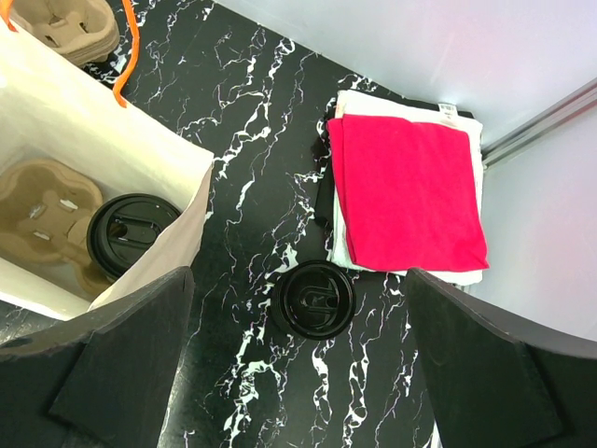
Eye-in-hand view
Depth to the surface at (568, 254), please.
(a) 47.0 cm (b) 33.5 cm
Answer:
(a)
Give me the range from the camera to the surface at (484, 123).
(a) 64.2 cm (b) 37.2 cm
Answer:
(a)
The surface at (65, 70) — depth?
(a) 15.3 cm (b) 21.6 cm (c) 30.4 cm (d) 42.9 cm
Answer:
(b)
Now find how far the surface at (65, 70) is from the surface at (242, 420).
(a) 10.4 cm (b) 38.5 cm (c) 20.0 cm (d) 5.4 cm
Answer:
(b)
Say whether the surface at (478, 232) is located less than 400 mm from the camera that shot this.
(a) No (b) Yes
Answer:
(a)
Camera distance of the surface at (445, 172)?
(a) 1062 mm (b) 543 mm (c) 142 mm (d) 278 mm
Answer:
(b)
